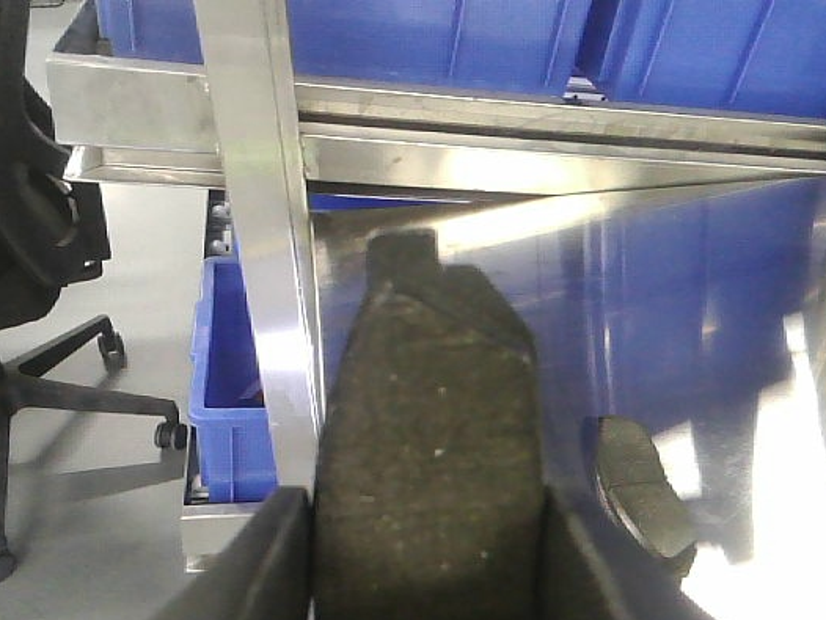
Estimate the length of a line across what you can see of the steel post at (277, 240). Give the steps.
Actual size ≈ 6.2 cm
Edge pixels: (239, 245), (312, 237)
Size in the image = √((312 - 239)² + (245 - 237)²) = 73 px
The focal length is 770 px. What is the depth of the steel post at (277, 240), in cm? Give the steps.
Distance = focal length × actual size / size in the image = 770 × 6.2 / 73 = 65.4 cm
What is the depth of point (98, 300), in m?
1.87
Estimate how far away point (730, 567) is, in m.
0.38
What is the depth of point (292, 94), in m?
0.60
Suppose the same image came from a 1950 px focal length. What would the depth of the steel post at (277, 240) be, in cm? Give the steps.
Distance = focal length × actual size / size in the image = 1950 × 6.2 / 73 = 165.6 cm
